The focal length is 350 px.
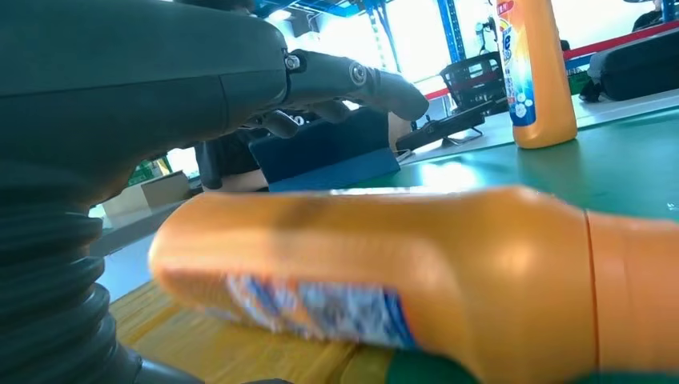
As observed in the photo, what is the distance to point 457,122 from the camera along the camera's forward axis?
2.526 feet

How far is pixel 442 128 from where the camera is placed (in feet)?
2.56
